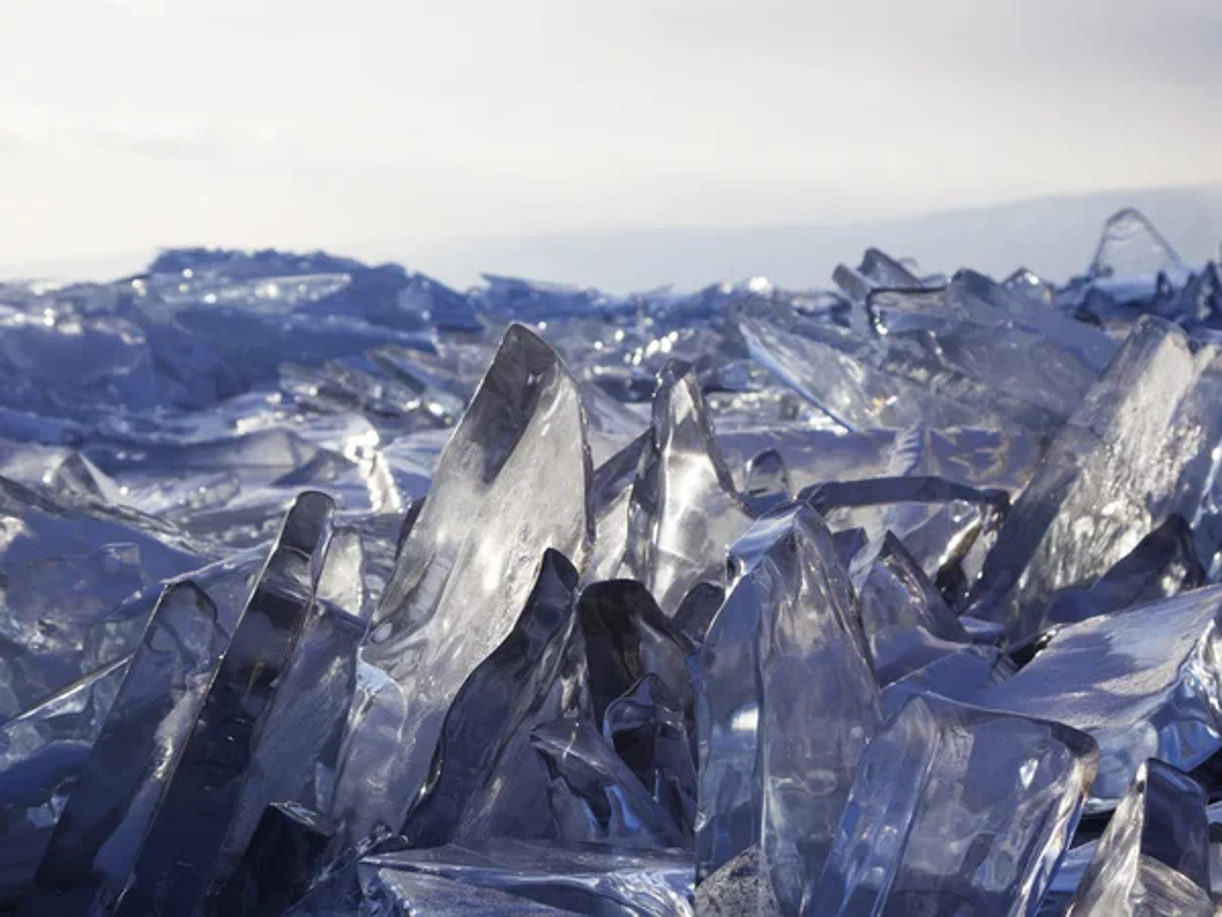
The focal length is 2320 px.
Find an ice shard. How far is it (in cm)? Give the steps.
Pixel: (469, 567)
Endpoints: (355, 832), (559, 359)
Size in the image = √((559 − 355)² + (832 − 359)²) = 515 px
Real size ≈ 52.0 cm
Depth = focal length × real size / size in the image = 2320 × 52.0 / 515 = 234.3 cm
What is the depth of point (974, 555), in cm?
305.6
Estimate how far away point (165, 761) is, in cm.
224.9
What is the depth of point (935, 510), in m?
3.01
